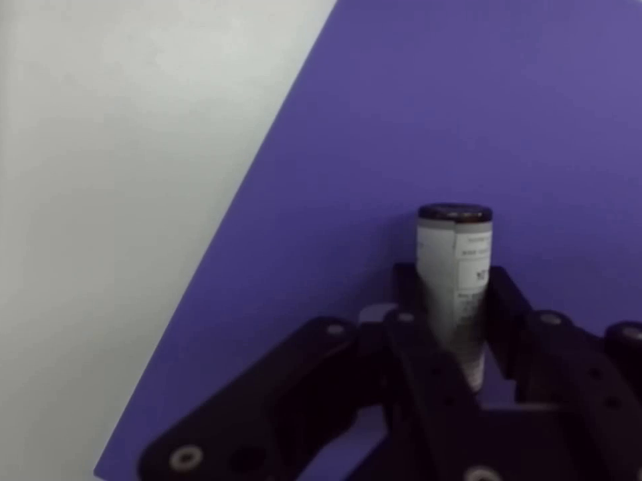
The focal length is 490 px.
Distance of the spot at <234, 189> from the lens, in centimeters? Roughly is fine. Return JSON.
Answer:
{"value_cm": 18}
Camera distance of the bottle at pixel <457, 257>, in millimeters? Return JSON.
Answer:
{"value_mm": 146}
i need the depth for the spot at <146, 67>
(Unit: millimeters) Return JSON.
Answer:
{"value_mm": 180}
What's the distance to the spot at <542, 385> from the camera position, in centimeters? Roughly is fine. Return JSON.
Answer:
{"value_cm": 11}
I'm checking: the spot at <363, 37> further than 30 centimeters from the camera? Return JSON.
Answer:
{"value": false}
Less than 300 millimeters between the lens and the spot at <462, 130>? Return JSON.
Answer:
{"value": true}
